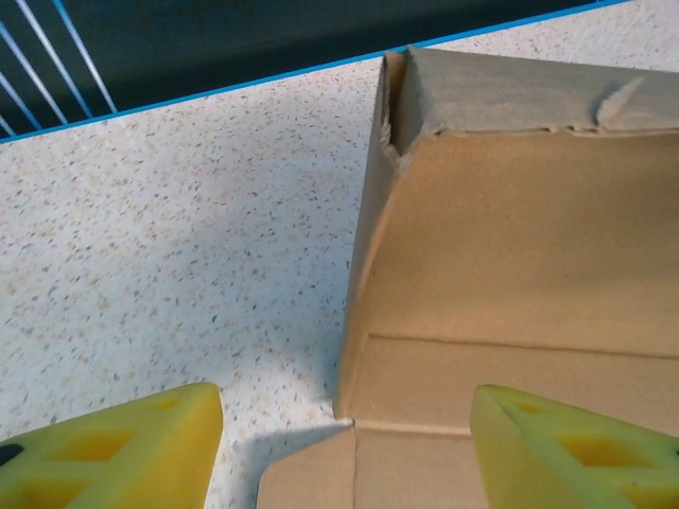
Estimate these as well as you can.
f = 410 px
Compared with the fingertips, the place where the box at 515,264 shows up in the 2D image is higher.
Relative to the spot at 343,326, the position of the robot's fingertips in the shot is lower.
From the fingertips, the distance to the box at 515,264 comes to 4.7 in.
